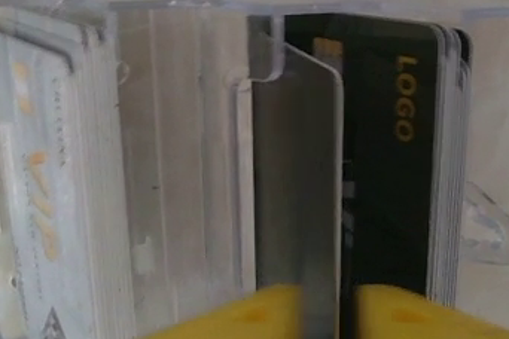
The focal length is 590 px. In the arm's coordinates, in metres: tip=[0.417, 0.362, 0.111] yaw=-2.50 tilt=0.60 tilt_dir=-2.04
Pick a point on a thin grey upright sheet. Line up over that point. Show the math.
Thin grey upright sheet: pixel (299, 177)
Where the gripper would land: (233, 226)
Gap right in the image: about 0.006 m
Gap up in the image: about 0.015 m
Image right, in the arm's axes = (cos(yaw), sin(yaw)) = (cos(-2.50), sin(-2.50)) = (-0.801, -0.598)
Image up, in the arm's axes = (-sin(yaw), cos(yaw)) = (0.598, -0.801)
Move = gap right * image right + gap up * image up = 0.006 * (-0.801, -0.598) + 0.015 * (0.598, -0.801) = (0.004, -0.016) m
Target = tip + move = (0.417, 0.362) + (0.004, -0.016) = (0.421, 0.346) m
Distance to move = sqrt(0.004^2 + (-0.016)^2) = 0.016 m
Lined up before moving (within 0.02 m)? 0.016 < 0.02, so yes
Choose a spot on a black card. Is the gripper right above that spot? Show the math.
Black card: pixel (402, 161)
Where the gripper would land: (233, 226)
Gap right in the image: about 0.018 m
Gap up in the image: about 0.021 m
Image right, in the arm's axes = (cos(yaw), sin(yaw)) = (cos(-2.50), sin(-2.50)) = (-0.801, -0.598)
Image up, in the arm's axes = (-sin(yaw), cos(yaw)) = (0.598, -0.801)
Move = gap right * image right + gap up * image up = 0.018 * (-0.801, -0.598) + 0.021 * (0.598, -0.801) = (-0.002, -0.028) m
Target = tip + move = (0.417, 0.362) + (-0.002, -0.028) = (0.415, 0.334) m
Distance to move = sqrt((-0.002)^2 + (-0.028)^2) = 0.028 m
Lined up (within 0.02 m)? 0.028 >= 0.02, so no
